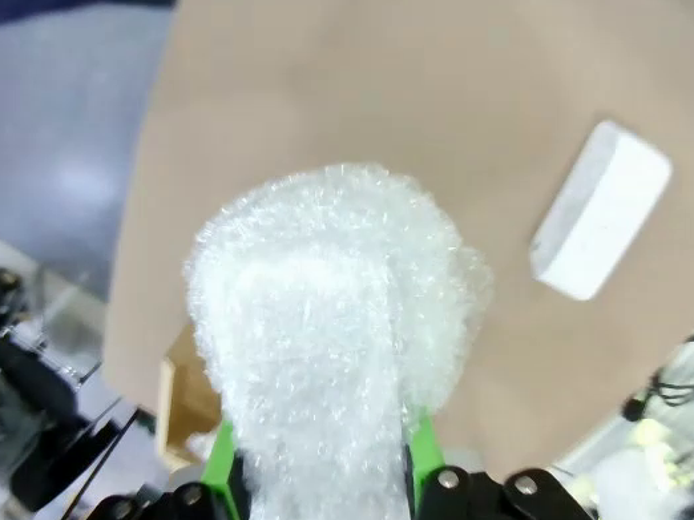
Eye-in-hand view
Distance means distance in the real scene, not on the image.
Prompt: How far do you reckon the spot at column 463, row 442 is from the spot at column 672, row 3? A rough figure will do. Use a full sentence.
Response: Measured point to point, the spot at column 463, row 442 and the spot at column 672, row 3 are 53 cm apart.

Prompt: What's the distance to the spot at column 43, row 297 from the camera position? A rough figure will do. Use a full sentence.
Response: In this image, the depth of the spot at column 43, row 297 is roughly 191 cm.

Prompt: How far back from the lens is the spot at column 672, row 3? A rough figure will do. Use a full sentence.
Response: The distance between the camera and the spot at column 672, row 3 comes out to 29 cm.

